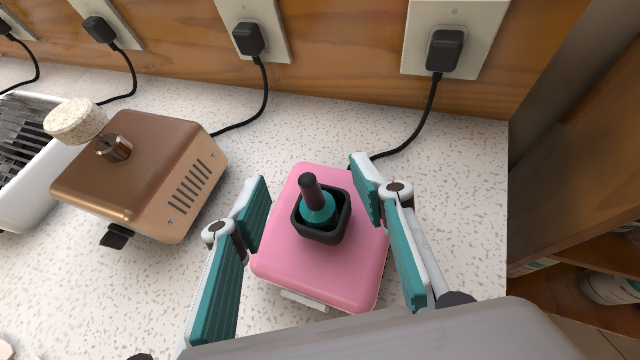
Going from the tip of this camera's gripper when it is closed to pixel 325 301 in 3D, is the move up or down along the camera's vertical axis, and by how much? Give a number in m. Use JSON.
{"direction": "down", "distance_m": 0.094}

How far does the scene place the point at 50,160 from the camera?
13.88 inches

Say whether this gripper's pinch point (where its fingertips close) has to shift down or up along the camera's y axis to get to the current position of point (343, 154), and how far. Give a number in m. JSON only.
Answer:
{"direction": "up", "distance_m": 0.041}

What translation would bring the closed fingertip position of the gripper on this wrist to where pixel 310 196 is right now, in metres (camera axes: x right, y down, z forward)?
(0.000, 0.005, 0.005)

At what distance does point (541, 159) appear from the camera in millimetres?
427

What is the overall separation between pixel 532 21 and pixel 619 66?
0.180 meters

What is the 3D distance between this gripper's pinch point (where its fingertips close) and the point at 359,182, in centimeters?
3.6

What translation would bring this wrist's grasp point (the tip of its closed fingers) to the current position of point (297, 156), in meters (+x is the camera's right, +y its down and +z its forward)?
(-0.024, -0.039, 0.178)

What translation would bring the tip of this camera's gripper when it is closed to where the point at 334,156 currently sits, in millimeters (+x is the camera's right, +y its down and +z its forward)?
(26, -38, 168)

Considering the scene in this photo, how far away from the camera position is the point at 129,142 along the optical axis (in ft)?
0.905

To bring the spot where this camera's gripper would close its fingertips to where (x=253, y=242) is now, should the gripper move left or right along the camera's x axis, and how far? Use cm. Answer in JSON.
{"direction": "left", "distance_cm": 2.9}

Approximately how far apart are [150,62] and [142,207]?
1.191 feet

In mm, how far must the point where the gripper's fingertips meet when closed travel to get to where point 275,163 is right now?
188

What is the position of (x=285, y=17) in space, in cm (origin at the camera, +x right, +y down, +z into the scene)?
(-4.1, -19.5, 30.6)

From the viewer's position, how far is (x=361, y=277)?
20.8 cm

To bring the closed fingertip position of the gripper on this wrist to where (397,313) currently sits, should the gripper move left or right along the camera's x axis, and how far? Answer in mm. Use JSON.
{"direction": "right", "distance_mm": 24}

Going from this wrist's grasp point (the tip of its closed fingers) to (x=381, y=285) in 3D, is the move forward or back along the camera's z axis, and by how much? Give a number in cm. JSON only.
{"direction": "forward", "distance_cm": 8.1}

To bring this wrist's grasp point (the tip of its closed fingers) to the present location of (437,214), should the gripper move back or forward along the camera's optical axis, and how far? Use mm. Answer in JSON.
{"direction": "forward", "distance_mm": 108}

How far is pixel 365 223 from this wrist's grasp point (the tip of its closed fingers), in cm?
8.2

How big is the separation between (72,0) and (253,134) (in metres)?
0.345
